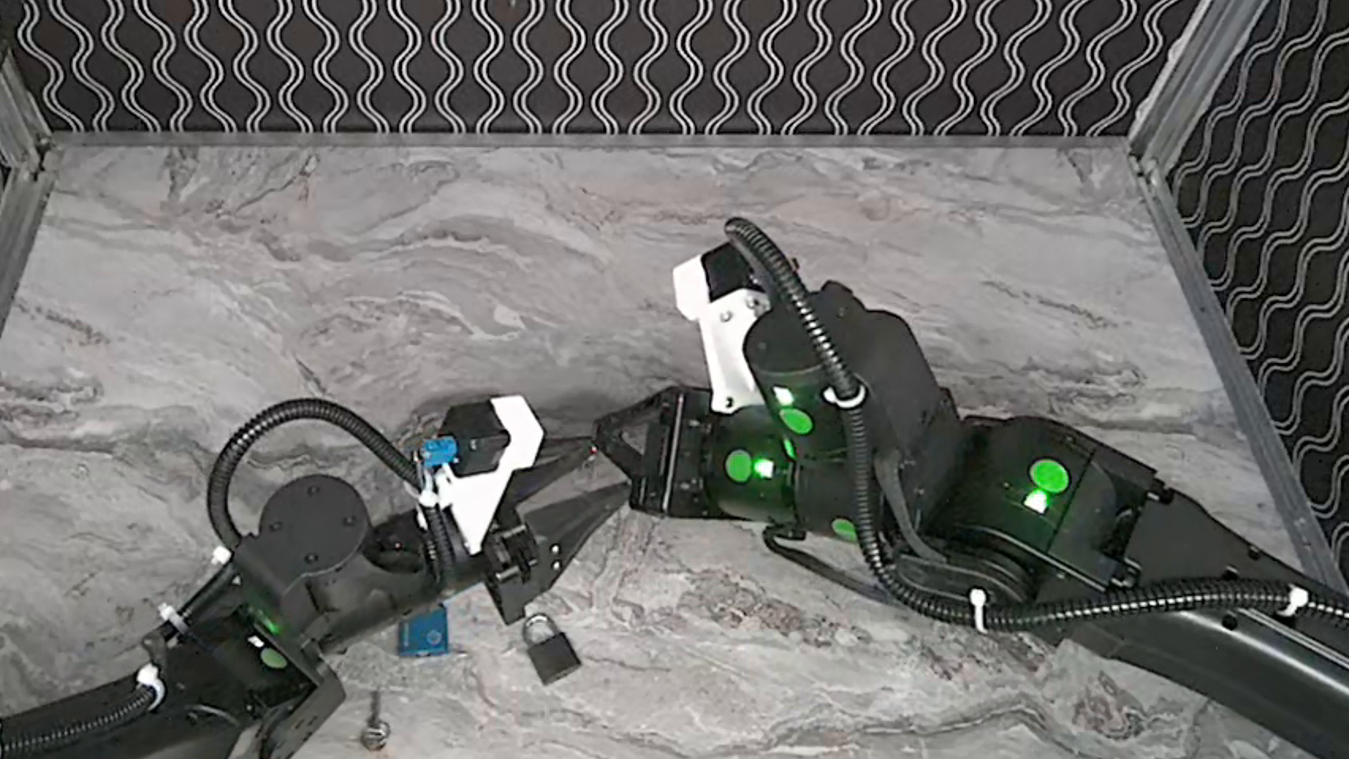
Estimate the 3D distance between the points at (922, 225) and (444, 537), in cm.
68.5
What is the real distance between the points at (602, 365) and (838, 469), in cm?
54.5
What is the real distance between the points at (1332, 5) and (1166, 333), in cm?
30.9
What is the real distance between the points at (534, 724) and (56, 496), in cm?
43.4
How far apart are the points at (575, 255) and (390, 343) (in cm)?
19.4
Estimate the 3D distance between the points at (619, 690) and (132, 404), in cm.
48.0
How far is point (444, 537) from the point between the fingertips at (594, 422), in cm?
10.9
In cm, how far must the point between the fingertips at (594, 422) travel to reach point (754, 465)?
13.5
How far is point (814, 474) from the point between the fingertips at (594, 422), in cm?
18.8
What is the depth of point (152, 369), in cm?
104.9
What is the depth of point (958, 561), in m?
0.48
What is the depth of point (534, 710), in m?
0.87
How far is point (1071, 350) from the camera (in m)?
1.06
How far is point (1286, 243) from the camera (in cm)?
104.8
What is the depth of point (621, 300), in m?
1.10
